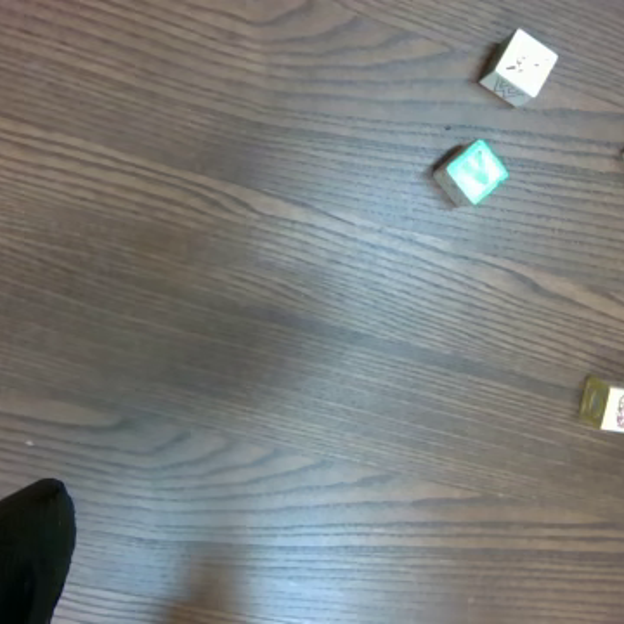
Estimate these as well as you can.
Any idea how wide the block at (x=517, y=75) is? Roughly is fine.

34 millimeters.

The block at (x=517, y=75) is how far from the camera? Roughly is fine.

337 millimeters.

